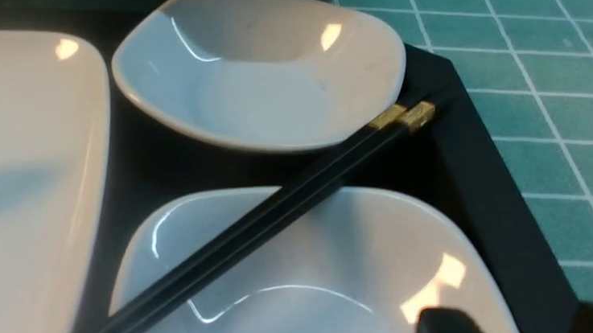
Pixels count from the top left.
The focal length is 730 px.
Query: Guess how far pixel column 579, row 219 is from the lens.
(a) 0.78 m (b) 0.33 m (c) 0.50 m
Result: b
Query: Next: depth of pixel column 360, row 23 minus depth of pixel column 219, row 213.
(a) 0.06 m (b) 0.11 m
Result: b
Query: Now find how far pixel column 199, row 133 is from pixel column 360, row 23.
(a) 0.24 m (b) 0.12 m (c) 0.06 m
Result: b
